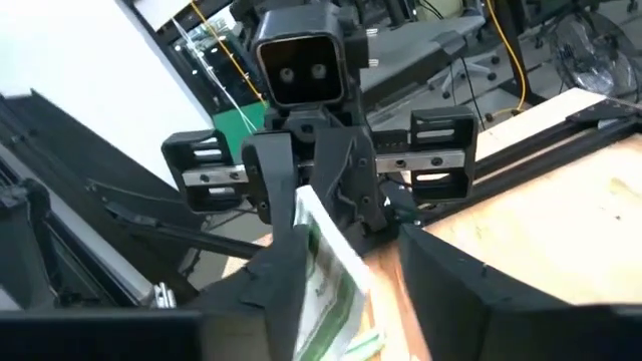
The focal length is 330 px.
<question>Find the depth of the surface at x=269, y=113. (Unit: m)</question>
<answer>0.197 m</answer>
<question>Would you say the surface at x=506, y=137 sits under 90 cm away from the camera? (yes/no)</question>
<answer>yes</answer>
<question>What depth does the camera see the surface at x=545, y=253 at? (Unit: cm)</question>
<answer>35.8 cm</answer>
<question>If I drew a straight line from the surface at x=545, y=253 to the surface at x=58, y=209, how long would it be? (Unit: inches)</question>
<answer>24.8 in</answer>
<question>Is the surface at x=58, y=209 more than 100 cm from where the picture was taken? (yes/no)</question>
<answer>no</answer>
